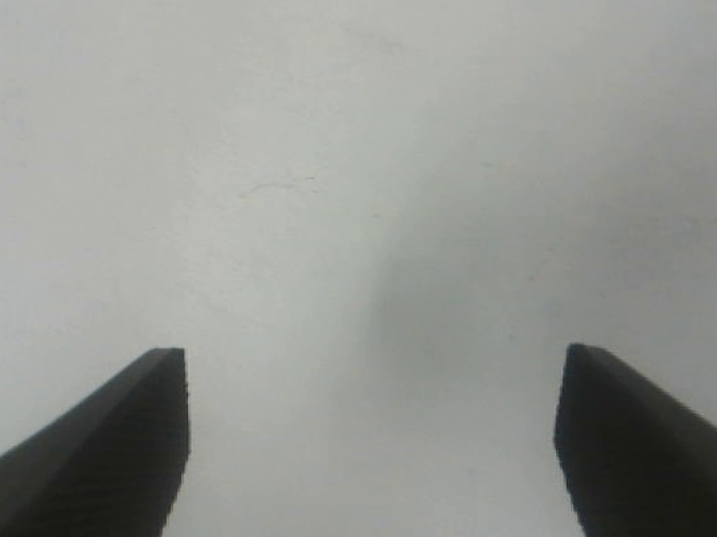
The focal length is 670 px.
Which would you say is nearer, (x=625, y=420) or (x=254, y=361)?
(x=625, y=420)

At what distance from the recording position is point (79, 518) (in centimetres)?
8.2

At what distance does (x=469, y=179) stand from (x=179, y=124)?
104 mm

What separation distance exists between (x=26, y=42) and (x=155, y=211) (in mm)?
75

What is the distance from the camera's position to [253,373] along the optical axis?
24.3 centimetres

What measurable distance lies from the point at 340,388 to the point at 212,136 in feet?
0.33

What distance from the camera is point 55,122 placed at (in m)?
0.24

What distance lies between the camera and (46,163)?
24.1 centimetres

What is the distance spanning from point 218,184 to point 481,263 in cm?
9.7

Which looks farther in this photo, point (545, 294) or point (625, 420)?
point (545, 294)

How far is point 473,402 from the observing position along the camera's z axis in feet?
0.78

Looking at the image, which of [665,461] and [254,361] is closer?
[665,461]

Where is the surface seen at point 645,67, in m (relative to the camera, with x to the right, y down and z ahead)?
(0.096, -0.067, 0.220)

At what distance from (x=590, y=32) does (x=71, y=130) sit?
18.3 centimetres

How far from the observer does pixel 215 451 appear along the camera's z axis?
0.25 meters

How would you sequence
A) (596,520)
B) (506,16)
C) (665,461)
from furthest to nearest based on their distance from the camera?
1. (506,16)
2. (596,520)
3. (665,461)

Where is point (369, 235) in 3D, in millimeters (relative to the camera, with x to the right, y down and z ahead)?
(4, -12, 234)

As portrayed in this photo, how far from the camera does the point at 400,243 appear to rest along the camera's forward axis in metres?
0.23

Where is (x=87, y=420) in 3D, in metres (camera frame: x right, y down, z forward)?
(-0.036, 0.020, 0.092)

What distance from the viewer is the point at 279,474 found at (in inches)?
9.68

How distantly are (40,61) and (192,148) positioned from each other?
0.204 ft

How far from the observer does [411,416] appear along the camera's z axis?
0.24 meters

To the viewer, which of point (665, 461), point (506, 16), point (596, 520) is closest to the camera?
point (665, 461)
